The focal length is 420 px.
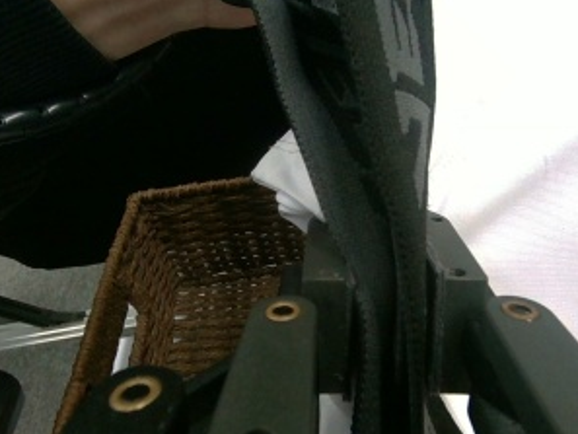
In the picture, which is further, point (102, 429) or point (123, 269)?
point (123, 269)

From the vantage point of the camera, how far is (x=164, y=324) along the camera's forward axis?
36.5cm

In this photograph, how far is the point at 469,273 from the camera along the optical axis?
0.245 ft

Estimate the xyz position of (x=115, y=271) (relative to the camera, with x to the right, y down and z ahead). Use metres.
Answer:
(-0.116, 0.037, 0.298)

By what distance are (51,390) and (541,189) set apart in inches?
50.83

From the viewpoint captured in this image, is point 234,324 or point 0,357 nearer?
point 234,324

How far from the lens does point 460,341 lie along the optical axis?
0.246 feet

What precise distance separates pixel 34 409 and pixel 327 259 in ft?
4.287

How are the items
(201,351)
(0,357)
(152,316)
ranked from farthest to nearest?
1. (0,357)
2. (201,351)
3. (152,316)

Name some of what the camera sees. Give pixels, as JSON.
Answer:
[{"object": "dark ribbed elastic band", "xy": [382, 181]}]

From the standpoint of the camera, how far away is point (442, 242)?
0.086 meters

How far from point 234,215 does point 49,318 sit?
1.143m

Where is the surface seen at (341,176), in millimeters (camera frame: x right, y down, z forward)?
(10, -7, 77)

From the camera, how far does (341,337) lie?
7.5 cm

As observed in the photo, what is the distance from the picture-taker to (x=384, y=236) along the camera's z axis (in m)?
0.079

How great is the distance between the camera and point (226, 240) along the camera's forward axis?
401mm

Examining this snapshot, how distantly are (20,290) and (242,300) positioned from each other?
1.302 meters

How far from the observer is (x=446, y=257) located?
0.261 ft
